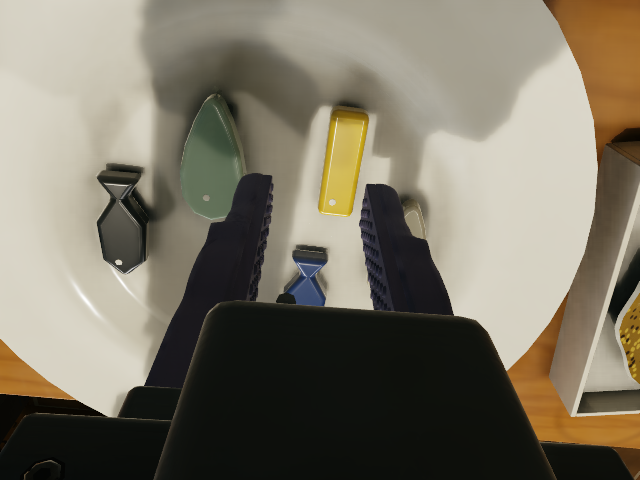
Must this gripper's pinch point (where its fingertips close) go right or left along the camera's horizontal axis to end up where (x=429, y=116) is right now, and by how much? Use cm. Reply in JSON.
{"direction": "right", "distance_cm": 4.5}

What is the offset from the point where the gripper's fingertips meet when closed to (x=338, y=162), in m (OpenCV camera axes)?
(0.009, -0.018, 0.027)

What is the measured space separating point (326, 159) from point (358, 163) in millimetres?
14

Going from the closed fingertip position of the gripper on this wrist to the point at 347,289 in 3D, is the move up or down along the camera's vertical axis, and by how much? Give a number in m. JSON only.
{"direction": "down", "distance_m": 0.040}

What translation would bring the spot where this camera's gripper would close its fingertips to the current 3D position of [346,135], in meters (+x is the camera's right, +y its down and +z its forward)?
(0.012, -0.028, 0.021)

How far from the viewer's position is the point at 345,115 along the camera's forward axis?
0.186 m

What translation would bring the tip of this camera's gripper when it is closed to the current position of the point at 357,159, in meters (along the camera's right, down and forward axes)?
(0.017, -0.019, 0.027)

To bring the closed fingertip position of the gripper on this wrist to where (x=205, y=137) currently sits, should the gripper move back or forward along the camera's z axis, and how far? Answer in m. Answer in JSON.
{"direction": "forward", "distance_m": 0.022}

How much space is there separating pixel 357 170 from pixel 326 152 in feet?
0.050

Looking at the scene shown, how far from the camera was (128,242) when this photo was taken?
8.45 inches

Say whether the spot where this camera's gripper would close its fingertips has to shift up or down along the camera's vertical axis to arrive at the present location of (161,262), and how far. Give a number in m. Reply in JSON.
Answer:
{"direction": "down", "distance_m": 0.026}

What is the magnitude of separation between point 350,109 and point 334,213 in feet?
0.150

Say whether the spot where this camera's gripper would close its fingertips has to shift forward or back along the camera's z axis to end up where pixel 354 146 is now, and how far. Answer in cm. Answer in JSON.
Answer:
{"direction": "forward", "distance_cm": 2.4}

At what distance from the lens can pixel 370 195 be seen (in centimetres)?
15.5

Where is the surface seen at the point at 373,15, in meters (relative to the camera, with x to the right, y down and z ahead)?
(0.019, -0.078, 0.162)

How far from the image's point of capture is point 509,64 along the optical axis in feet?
0.545

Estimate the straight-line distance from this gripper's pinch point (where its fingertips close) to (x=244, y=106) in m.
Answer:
0.058

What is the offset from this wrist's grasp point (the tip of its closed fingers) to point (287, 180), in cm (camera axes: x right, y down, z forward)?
(-1.4, -1.3, 4.4)

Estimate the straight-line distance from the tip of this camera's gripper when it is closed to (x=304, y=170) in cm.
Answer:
4.5

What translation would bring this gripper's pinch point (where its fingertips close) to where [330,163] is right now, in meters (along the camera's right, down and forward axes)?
(0.005, -0.018, 0.028)
